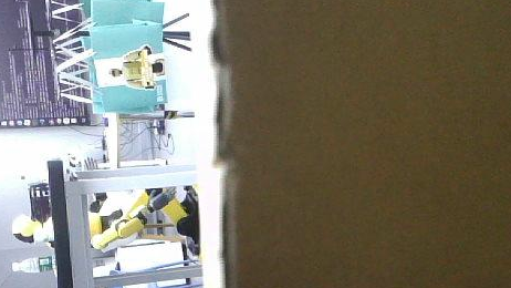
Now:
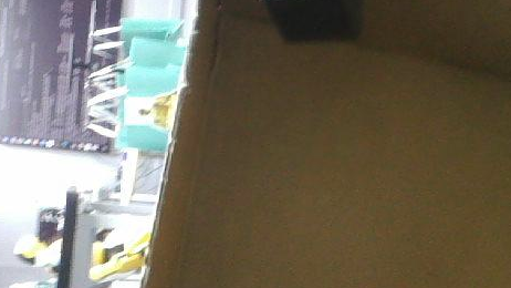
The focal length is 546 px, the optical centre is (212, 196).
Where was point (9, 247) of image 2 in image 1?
[5, 229]
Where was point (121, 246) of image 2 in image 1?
[118, 212]
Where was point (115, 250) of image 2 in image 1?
[113, 217]
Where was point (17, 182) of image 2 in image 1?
[1, 164]
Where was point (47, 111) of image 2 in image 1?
[17, 90]
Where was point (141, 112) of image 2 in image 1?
[113, 73]
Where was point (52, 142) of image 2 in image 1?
[28, 121]
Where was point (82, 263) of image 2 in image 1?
[79, 232]
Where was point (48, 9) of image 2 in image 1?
out of view
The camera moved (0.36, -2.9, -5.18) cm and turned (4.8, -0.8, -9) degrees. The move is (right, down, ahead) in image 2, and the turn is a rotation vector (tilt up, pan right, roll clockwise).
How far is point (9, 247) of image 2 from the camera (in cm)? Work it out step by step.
Same point in image 1: (5, 229)
Lens distortion: small
Without the rotation = (5, 229) rotated by (-4.8, 0.8, 9) degrees = (6, 242)
Disparity in y = 242 - 247 = -5 px, too small to triangulate
Depth by eye ≈ 555.8 cm
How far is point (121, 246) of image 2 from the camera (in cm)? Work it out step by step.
Same point in image 1: (118, 212)
Lens distortion: small
Without the rotation = (118, 212) rotated by (-4.8, 0.8, 9) degrees = (120, 243)
Disparity in y = 243 - 246 = -3 px, too small to triangulate
Depth by eye ≈ 356.9 cm
